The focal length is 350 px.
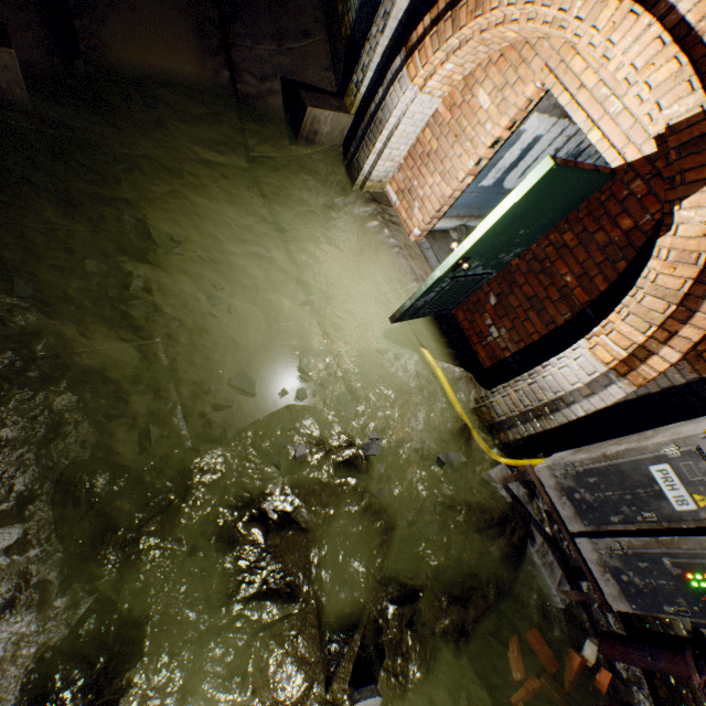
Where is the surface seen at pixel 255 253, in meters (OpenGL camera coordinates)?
(-1.16, 1.19, -4.20)

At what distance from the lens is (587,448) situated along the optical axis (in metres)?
3.09

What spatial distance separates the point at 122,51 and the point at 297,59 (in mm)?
2172

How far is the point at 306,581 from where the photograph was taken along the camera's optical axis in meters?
2.49

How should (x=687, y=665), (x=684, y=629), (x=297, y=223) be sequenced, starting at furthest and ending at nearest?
(x=297, y=223)
(x=684, y=629)
(x=687, y=665)

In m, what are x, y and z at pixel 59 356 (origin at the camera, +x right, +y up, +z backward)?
(-2.25, -0.03, -2.71)

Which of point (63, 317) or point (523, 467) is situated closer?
point (63, 317)

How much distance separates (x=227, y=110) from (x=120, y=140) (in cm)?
142

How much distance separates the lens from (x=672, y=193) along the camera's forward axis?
2338 mm

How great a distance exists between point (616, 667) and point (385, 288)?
441 cm

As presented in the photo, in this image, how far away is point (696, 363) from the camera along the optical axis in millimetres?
2596

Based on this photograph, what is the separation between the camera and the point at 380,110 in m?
4.16

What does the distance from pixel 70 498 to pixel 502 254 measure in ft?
13.0

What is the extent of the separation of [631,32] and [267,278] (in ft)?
11.6

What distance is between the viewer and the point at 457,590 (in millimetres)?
2984

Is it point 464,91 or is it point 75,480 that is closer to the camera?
point 75,480

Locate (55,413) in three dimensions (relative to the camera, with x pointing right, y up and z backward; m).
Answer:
(-2.12, -0.43, -2.52)

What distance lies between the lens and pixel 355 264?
455 cm

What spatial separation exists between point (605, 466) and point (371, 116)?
4.49 metres

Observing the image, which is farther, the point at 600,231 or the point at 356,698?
the point at 600,231

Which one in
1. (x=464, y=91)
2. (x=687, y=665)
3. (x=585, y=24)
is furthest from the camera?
(x=464, y=91)

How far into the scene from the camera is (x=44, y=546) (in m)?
2.15

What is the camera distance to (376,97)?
4.23 meters
